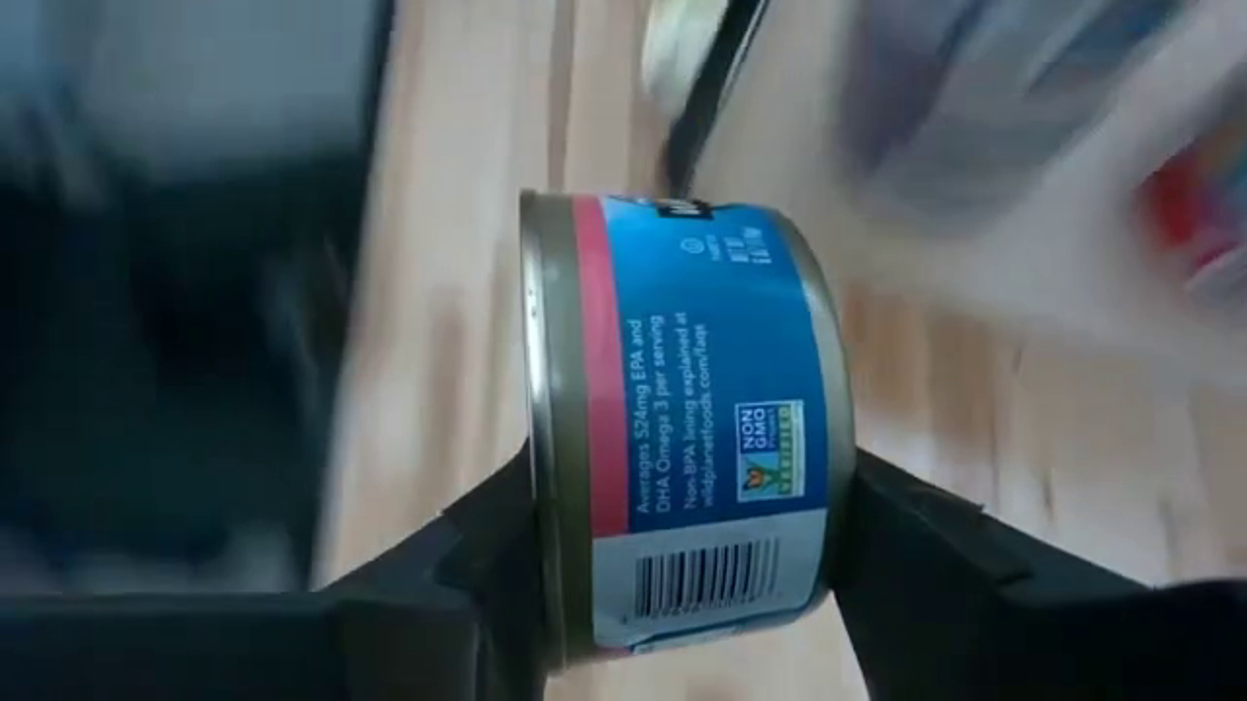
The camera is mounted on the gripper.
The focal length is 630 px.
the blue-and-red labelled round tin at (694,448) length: 6.5 centimeters
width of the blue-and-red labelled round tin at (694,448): 4.2 centimeters
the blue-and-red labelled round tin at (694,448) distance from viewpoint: 8.0 centimeters
